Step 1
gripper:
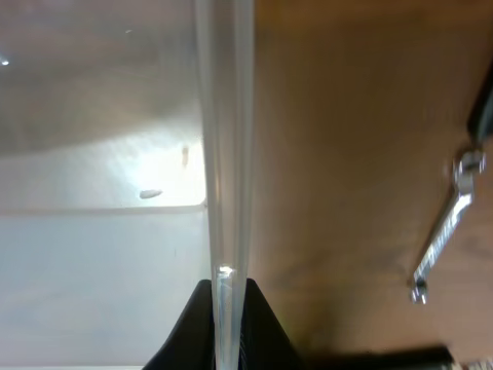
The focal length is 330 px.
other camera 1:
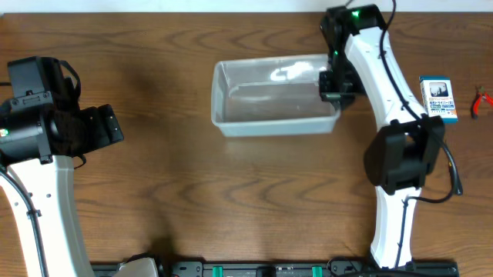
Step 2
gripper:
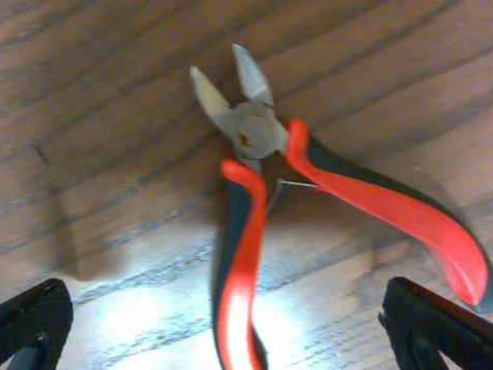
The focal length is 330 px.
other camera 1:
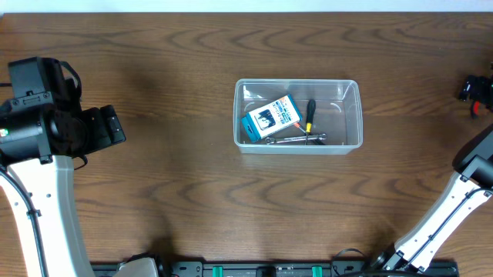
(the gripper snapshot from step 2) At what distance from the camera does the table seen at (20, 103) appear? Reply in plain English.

Depth: 3 in.

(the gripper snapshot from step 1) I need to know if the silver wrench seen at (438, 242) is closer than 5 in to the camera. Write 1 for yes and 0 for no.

0

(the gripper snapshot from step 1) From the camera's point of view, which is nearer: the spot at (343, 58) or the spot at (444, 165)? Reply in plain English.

The spot at (343, 58) is closest.

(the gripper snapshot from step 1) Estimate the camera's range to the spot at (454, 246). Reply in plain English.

It's about 12 in away.

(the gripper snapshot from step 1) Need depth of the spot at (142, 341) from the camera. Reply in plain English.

Maybe 13 in.

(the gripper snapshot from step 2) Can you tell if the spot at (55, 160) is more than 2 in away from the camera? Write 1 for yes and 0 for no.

1

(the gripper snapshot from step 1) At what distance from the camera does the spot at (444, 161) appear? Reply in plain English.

The depth is 10 in.

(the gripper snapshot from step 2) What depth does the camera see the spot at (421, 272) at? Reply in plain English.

I'd say 4 in.

